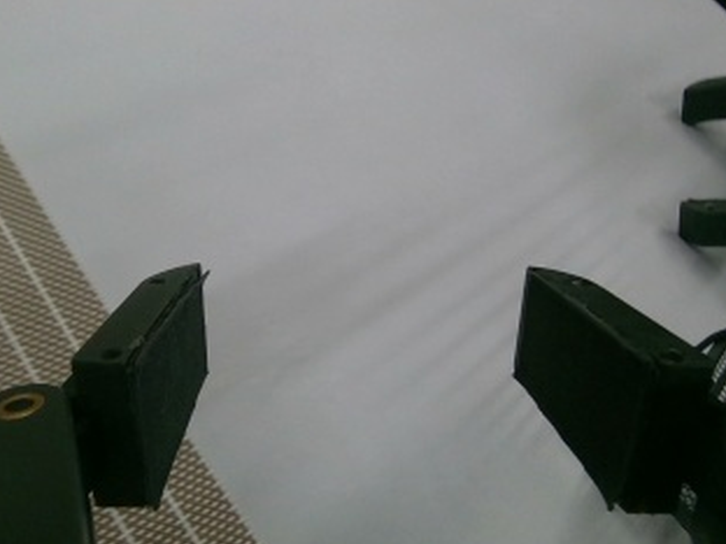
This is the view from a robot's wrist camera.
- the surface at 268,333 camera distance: 162 mm
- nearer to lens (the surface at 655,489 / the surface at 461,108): the surface at 655,489
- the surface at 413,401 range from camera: 170 mm
